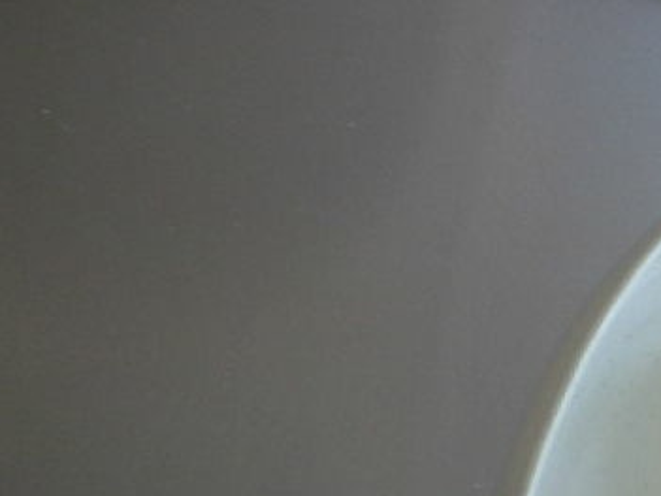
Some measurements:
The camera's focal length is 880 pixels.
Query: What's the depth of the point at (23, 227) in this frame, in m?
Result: Approximately 0.321 metres
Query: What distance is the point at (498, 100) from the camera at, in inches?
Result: Approximately 15.5 inches
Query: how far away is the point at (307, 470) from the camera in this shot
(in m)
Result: Approximately 0.383 metres
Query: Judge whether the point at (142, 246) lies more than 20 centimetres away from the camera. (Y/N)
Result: Y
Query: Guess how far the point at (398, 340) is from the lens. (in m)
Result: Approximately 0.392 metres
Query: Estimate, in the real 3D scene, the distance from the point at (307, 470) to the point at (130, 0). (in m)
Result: Approximately 0.205 metres
